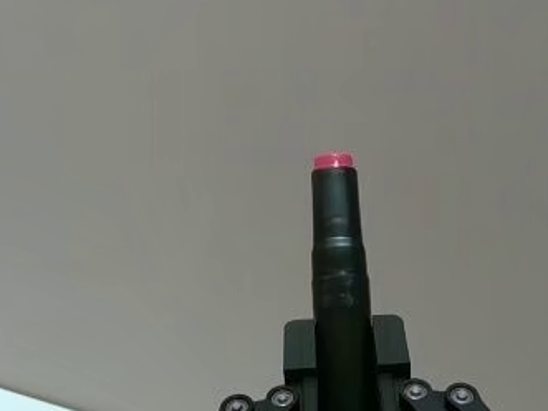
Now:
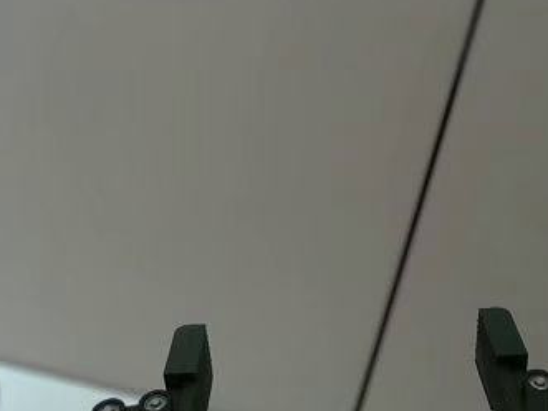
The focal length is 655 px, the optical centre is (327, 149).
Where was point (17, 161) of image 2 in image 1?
[386, 259]
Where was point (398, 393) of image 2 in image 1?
out of view
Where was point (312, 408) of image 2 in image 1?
out of view
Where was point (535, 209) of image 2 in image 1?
out of view
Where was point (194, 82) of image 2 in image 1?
out of view
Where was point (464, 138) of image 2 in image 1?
out of view
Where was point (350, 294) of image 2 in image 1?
out of view
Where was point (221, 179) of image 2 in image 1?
out of view
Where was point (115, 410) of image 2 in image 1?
on the gripper
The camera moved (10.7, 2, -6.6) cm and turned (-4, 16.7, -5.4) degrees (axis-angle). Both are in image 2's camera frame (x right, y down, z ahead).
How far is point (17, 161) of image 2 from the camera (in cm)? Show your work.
Match in image 1: (386, 259)
Lens distortion: small
Corrected for the turn = (386, 259) rotated by (4, -16.7, 5.4) degrees = (185, 210)
Disparity in x = 185 − 17 = 168 px
Pixels from centre = 185 − 327 = -142 px
Depth = (focal length × move right − pixels from centre × move ahead) / disparity = (655 × 10.7 − (-142) × (-6.6)) / 168 = (7008.5 − 937.2) / 168 = 6071.3 / 168 = 36.1 cm
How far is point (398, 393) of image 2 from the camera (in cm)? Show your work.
Match in image 1: out of view, so can't triangulate
Depth ≈ 38.2 cm
